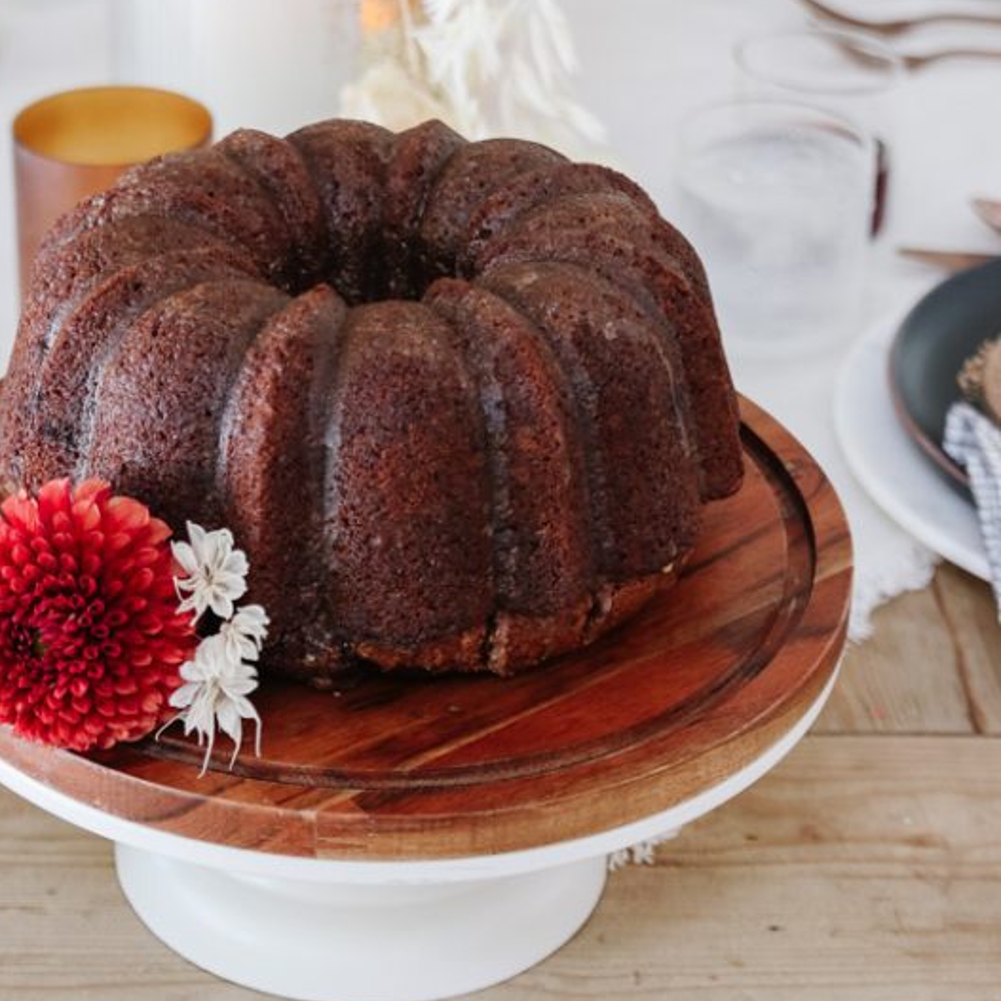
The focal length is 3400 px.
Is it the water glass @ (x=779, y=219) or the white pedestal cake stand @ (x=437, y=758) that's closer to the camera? white pedestal cake stand
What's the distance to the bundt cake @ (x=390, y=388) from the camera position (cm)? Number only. 112.8
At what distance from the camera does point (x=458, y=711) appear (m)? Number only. 1.138
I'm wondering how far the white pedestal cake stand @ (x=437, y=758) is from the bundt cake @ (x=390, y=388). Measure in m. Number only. 0.123
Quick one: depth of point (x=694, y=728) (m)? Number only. 1.133
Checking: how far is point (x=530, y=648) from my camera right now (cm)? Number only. 115.4
